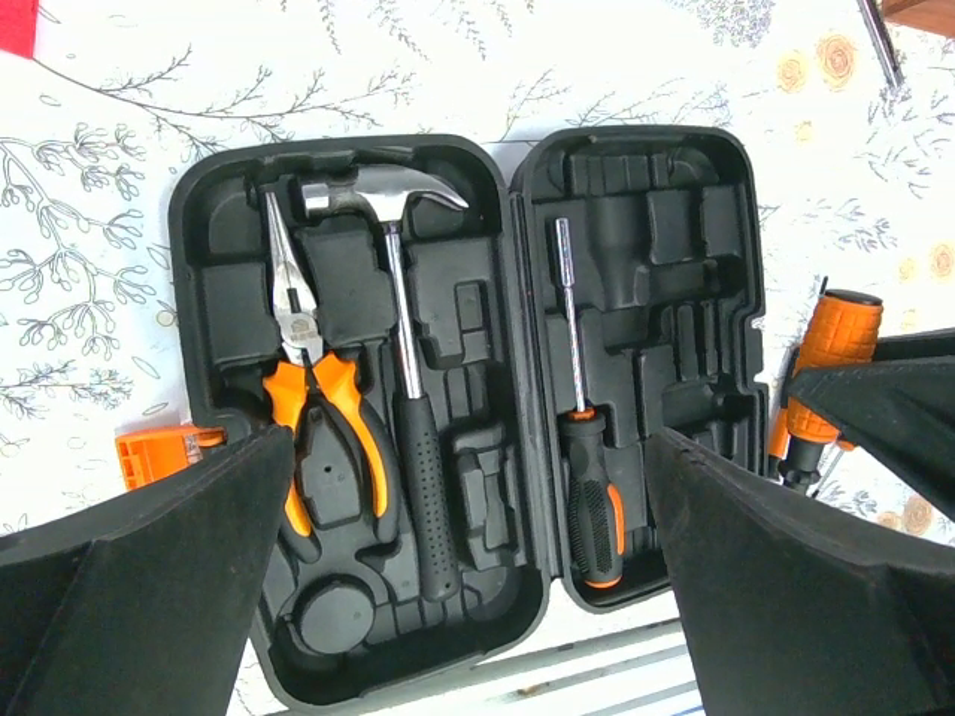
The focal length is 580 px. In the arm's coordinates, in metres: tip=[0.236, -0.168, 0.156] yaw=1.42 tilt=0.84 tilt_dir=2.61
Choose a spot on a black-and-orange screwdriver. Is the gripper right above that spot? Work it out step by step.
Black-and-orange screwdriver: pixel (594, 506)
Spot straight below the gripper: (362, 375)
Error right in the picture ≈ 0.115 m
Error up in the picture ≈ -0.073 m
Picture right, in the arm's axes = (cos(yaw), sin(yaw)) = (cos(1.42), sin(1.42)) = (0.150, 0.989)
Picture up, in the arm's axes = (-sin(yaw), cos(yaw)) = (-0.989, 0.150)
Move = error right × picture right + error up × picture up = 0.115 × (0.150, 0.989) + (-0.073) × (-0.989, 0.150) = (0.089, 0.103) m
Target = tip + move = (0.236, -0.168) + (0.089, 0.103) = (0.325, -0.065) m
Distance to move = √(0.089² + 0.103²) = 0.136 m
Lined up (within 0.02 m)? 0.136 ≥ 0.02, so no
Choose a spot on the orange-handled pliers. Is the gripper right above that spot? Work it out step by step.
Orange-handled pliers: pixel (314, 373)
Spot straight below the gripper: (362, 375)
Error right in the picture ≈ -0.023 m
Error up in the picture ≈ 0.004 m
Picture right, in the arm's axes = (cos(yaw), sin(yaw)) = (cos(1.42), sin(1.42)) = (0.150, 0.989)
Picture up, in the arm's axes = (-sin(yaw), cos(yaw)) = (-0.989, 0.150)
Move = error right × picture right + error up × picture up = -0.023 × (0.150, 0.989) + 0.004 × (-0.989, 0.150) = (-0.007, -0.022) m
Target = tip + move = (0.236, -0.168) + (-0.007, -0.022) = (0.229, -0.190) m
Distance to move = √((-0.007)² + (-0.022)²) = 0.023 m
Lined up (within 0.02 m)? 0.023 ≥ 0.02, so no
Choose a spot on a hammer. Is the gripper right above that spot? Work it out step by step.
Hammer: pixel (379, 193)
Spot straight below the gripper: (362, 375)
Error right in the picture ≈ 0.007 m
Error up in the picture ≈ 0.082 m
Picture right, in the arm's axes = (cos(yaw), sin(yaw)) = (cos(1.42), sin(1.42)) = (0.150, 0.989)
Picture up, in the arm's axes = (-sin(yaw), cos(yaw)) = (-0.989, 0.150)
Move = error right × picture right + error up × picture up = 0.007 × (0.150, 0.989) + 0.082 × (-0.989, 0.150) = (-0.080, 0.019) m
Target = tip + move = (0.236, -0.168) + (-0.080, 0.019) = (0.156, -0.149) m
Distance to move = √((-0.080)² + 0.019²) = 0.082 m
Lined up (within 0.02 m)? 0.082 ≥ 0.02, so no
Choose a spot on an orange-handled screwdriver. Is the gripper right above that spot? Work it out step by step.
Orange-handled screwdriver: pixel (846, 316)
Spot straight below the gripper: (362, 375)
Error right in the picture ≈ 0.171 m
Error up in the picture ≈ 0.029 m
Picture right, in the arm's axes = (cos(yaw), sin(yaw)) = (cos(1.42), sin(1.42)) = (0.150, 0.989)
Picture up, in the arm's axes = (-sin(yaw), cos(yaw)) = (-0.989, 0.150)
Move = error right × picture right + error up × picture up = 0.171 × (0.150, 0.989) + 0.029 × (-0.989, 0.150) = (-0.003, 0.173) m
Target = tip + move = (0.236, -0.168) + (-0.003, 0.173) = (0.233, 0.005) m
Distance to move = √((-0.003)² + 0.173²) = 0.173 m
Lined up (within 0.02 m)? 0.173 ≥ 0.02, so no
